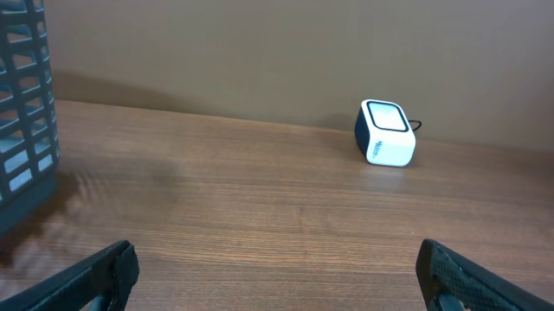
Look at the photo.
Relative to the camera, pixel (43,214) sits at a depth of 31.1 centimeters.
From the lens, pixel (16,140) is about 26.8 centimeters away.
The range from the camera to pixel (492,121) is 66.3 centimeters.
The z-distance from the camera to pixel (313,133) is 60.6 centimeters.
